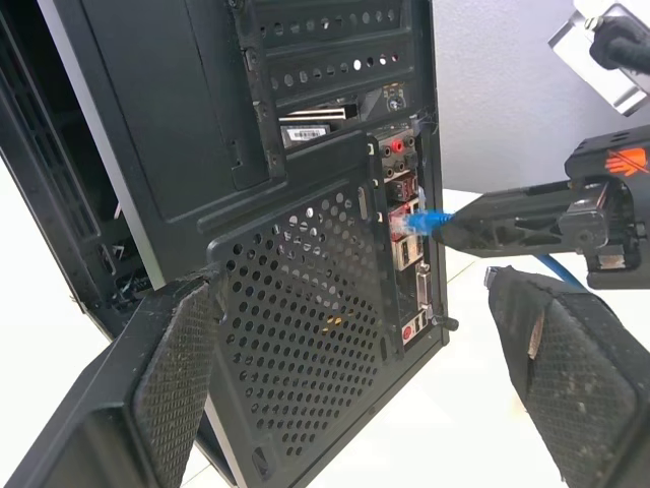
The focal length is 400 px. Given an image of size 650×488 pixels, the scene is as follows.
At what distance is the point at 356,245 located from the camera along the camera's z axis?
0.226 meters

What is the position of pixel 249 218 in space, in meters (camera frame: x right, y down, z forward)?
(-0.033, -0.013, 0.175)

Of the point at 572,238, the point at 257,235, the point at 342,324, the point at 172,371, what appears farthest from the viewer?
the point at 342,324

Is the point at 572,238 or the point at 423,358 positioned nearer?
the point at 572,238

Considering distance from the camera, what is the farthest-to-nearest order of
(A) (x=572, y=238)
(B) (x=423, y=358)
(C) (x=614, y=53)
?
(B) (x=423, y=358), (A) (x=572, y=238), (C) (x=614, y=53)

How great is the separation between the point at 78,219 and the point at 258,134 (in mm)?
349

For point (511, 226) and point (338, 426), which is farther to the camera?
point (338, 426)

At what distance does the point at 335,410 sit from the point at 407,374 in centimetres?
7.5

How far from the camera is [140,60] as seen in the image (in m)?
0.133

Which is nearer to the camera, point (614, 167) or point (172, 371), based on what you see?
point (172, 371)

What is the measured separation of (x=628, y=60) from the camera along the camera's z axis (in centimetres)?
11.0

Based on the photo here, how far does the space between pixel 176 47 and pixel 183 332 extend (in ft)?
0.368

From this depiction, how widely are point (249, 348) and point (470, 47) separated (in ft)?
2.155

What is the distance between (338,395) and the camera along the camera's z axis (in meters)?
0.240

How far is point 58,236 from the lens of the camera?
1.400 ft

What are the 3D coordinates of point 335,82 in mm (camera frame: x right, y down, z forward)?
(5, -80, 194)

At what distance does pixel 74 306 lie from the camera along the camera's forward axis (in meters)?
0.500

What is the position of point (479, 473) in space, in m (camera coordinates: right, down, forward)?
(0.087, 0.128, 0.224)

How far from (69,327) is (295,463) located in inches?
14.34

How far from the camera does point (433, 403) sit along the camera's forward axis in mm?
275

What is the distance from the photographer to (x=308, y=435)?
227 mm

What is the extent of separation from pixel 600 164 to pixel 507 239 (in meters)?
0.049

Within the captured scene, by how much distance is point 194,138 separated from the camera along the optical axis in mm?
151
